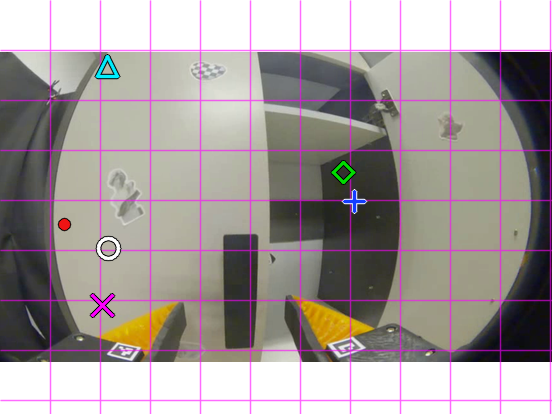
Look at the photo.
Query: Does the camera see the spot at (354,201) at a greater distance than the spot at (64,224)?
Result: Yes
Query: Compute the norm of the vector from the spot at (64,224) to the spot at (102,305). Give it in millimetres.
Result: 123mm
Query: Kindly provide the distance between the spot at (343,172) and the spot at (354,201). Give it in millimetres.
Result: 87mm
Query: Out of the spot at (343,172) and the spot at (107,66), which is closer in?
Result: The spot at (107,66)
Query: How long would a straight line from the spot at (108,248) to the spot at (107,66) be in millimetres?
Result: 313mm
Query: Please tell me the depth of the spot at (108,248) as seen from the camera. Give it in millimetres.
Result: 162mm
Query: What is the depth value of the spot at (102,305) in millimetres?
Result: 150mm
